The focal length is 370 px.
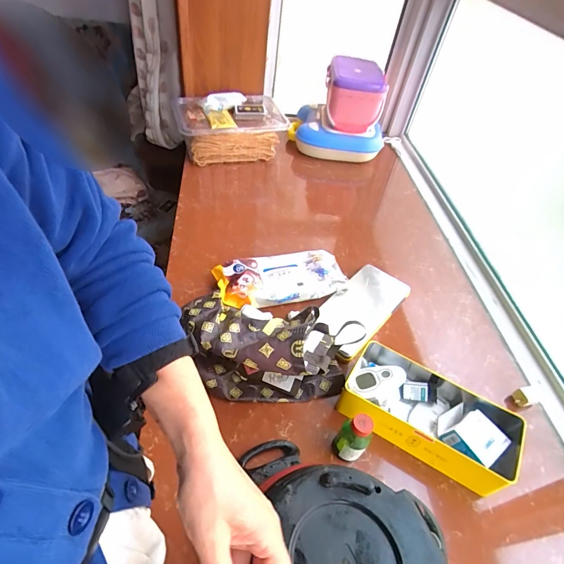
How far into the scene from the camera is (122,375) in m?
0.310

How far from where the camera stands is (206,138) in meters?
1.128

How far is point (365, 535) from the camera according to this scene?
0.351 metres

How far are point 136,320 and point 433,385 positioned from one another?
1.711ft

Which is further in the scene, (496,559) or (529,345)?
(529,345)

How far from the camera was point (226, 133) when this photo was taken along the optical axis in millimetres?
1123

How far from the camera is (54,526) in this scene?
20.1cm

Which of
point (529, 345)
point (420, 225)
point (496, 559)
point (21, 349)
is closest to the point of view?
point (21, 349)

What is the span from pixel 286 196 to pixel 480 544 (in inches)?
37.28

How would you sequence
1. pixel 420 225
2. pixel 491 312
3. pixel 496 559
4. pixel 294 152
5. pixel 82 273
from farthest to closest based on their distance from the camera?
pixel 294 152
pixel 420 225
pixel 491 312
pixel 496 559
pixel 82 273

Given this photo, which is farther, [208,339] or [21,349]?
[208,339]

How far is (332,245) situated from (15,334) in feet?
2.729

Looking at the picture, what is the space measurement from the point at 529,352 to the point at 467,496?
35.6 cm

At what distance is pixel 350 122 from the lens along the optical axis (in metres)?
1.223

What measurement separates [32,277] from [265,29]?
4.066 feet

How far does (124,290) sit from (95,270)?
28mm

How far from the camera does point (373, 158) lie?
4.194 ft

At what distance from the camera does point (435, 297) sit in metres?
0.855

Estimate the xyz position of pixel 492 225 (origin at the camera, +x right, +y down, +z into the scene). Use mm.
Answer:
(873, -226, 1595)

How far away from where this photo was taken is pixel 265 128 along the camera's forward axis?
3.779ft

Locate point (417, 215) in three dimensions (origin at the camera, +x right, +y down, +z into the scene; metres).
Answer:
(0.386, -0.187, 1.092)

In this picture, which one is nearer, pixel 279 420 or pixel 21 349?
pixel 21 349

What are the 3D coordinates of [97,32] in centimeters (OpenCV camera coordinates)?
(-95.9, -128.2, 194.7)
